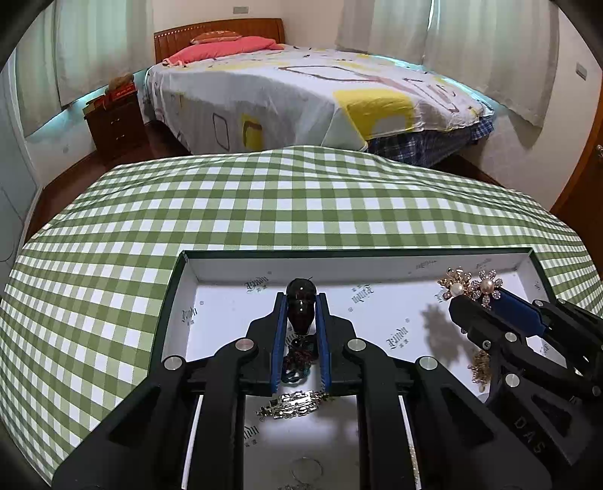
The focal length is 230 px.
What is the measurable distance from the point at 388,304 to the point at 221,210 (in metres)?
0.171

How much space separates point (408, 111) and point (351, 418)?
492 mm

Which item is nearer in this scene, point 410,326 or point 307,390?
point 307,390

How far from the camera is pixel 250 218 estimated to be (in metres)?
0.211

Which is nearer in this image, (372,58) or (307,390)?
(307,390)

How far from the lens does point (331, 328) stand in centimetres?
9.0

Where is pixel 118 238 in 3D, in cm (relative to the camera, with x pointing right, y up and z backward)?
(-19.3, 0.5, -18.9)

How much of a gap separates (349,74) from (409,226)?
482mm

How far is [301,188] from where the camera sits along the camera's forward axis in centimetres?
23.7

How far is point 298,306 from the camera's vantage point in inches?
4.65

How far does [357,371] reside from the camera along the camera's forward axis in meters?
0.068

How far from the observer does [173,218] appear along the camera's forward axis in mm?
207

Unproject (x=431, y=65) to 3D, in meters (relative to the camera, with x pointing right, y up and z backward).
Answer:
(0.865, 1.188, -1.017)

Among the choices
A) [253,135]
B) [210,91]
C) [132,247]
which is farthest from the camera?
[210,91]

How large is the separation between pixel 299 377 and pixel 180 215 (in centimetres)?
18.4

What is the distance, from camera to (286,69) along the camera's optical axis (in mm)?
441

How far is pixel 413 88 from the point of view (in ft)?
1.783

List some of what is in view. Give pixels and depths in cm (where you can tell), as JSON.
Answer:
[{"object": "brooch", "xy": [471, 288], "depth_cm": 11.3}, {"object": "white-lined jewelry tray", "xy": [226, 264], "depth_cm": 14.9}, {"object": "dark bead bracelet", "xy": [300, 301]}]
